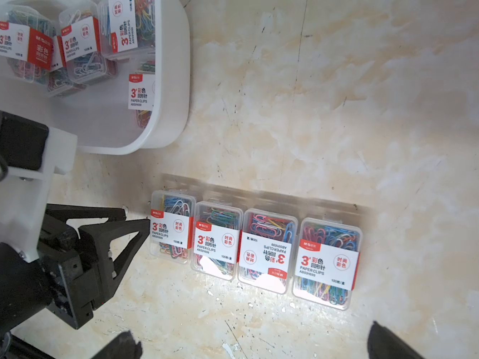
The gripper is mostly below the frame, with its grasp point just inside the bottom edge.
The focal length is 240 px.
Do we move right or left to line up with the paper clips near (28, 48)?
Left.
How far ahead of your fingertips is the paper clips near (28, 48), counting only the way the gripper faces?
Approx. 233 millimeters.
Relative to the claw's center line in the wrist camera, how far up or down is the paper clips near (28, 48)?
115 millimeters up.
